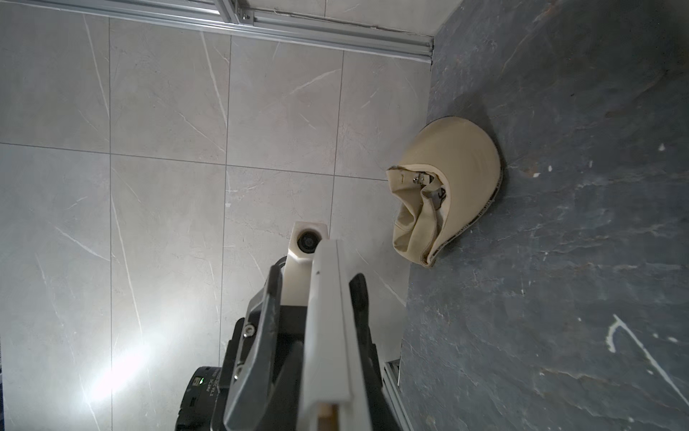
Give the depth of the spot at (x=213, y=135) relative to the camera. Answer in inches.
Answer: Roughly 21.5 in from the viewpoint.
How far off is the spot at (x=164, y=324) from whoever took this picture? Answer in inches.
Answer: 22.9 in from the camera.
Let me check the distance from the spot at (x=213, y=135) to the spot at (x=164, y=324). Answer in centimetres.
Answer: Approximately 43.9 cm.
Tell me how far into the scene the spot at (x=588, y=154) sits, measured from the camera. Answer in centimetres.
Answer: 19.8 cm, roughly.
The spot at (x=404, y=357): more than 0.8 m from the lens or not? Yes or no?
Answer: no
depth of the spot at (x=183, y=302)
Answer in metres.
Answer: 0.579 m from the camera.
